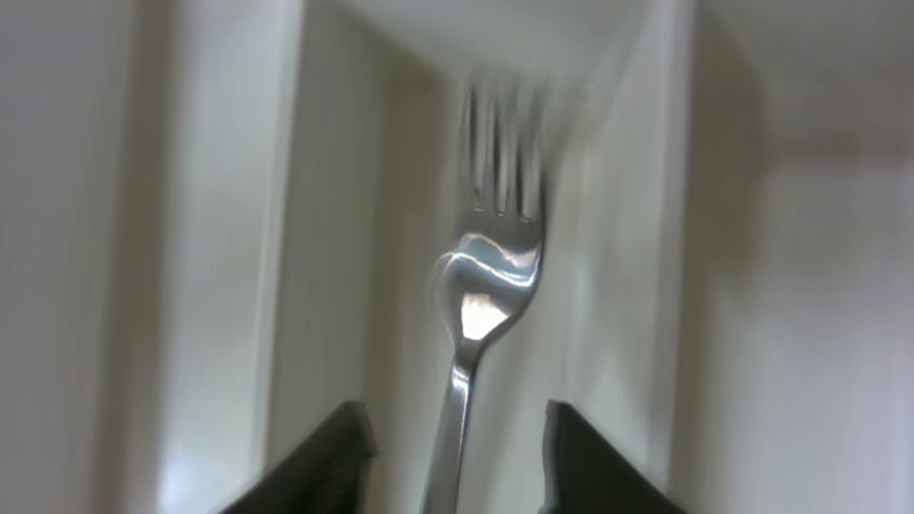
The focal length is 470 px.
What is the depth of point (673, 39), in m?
0.122
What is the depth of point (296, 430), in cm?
14.2
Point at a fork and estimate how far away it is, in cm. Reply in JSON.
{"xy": [490, 269], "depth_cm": 16.5}
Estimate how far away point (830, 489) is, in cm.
14.9
